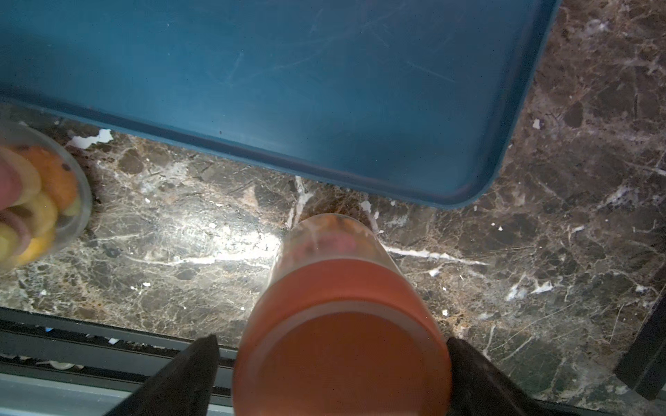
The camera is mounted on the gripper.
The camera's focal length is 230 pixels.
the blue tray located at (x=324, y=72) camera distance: 6 inches
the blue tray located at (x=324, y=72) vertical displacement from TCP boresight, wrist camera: 4 inches up
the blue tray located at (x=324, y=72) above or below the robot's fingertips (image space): above
